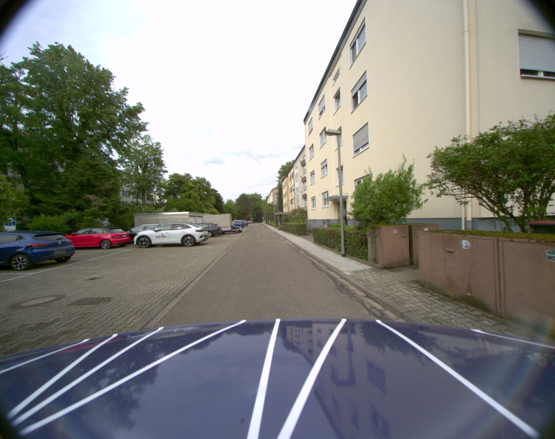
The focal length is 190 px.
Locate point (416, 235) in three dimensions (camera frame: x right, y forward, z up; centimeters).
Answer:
(358, 506, -37)

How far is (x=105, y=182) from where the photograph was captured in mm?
16700

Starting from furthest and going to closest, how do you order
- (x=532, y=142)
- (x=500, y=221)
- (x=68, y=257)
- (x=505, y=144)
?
(x=68, y=257) → (x=500, y=221) → (x=505, y=144) → (x=532, y=142)

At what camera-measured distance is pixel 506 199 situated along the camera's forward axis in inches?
109

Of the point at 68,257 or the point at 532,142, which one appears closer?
the point at 532,142

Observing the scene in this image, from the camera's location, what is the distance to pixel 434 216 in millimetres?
6656

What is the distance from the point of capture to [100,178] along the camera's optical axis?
16.7 meters

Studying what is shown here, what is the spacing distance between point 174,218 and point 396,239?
22.3 m

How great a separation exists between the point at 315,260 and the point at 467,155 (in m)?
5.21

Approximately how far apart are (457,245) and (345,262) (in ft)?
12.9

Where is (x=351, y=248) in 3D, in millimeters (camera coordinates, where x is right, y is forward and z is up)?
(2414, 6500, -878)

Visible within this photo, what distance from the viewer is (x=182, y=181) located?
152ft

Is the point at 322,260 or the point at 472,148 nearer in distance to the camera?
the point at 472,148

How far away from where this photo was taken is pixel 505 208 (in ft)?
9.61

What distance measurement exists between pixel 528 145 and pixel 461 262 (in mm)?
1685

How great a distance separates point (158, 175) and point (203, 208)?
11247mm

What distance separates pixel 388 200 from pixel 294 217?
60.3 ft

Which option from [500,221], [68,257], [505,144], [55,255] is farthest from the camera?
[68,257]

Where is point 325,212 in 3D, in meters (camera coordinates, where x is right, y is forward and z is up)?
(4.20, 17.42, 0.82)

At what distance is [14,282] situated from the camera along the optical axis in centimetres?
624

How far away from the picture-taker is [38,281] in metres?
6.33

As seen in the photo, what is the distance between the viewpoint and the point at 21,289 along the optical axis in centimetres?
557
